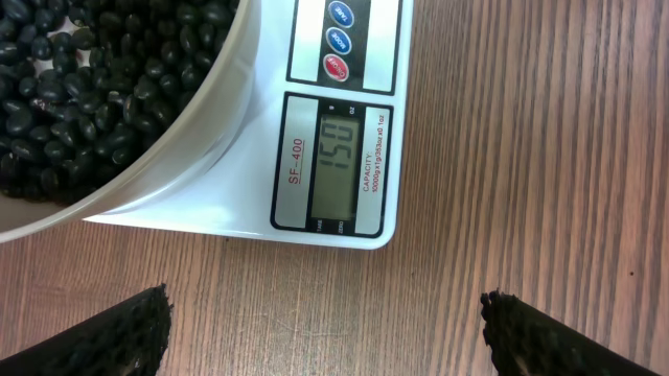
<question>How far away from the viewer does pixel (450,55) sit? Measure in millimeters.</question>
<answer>Around 190 millimeters</answer>
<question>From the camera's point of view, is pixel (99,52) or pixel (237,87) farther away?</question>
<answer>Pixel (99,52)</answer>
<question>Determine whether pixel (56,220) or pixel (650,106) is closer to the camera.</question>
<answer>Pixel (56,220)</answer>
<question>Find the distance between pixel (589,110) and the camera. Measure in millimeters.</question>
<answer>Around 187 millimeters</answer>
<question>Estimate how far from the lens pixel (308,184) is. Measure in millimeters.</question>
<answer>Around 167 millimeters</answer>
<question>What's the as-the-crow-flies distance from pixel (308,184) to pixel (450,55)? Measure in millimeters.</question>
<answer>Around 109 millimeters</answer>
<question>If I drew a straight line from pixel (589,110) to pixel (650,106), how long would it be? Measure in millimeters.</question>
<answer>Around 34 millimeters</answer>
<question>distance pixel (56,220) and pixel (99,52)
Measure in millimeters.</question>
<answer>Around 94 millimeters</answer>
